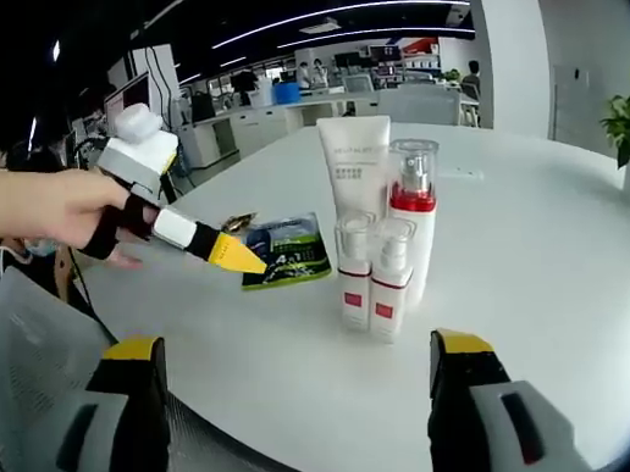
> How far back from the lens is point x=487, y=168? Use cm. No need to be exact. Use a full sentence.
Point x=487, y=168 lies at roughly 51 centimeters from the camera.
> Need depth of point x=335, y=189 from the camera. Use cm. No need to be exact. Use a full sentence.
Point x=335, y=189 sits 22 centimeters from the camera.
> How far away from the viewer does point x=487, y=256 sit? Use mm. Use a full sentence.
The camera is separated from point x=487, y=256 by 285 millimeters.
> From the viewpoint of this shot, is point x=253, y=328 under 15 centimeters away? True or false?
False.
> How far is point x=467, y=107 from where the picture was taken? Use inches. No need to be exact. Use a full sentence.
The distance between the lens and point x=467, y=107 is 79 inches.
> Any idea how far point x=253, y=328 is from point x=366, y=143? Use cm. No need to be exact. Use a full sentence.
The actual distance between point x=253, y=328 and point x=366, y=143 is close to 21 centimeters.
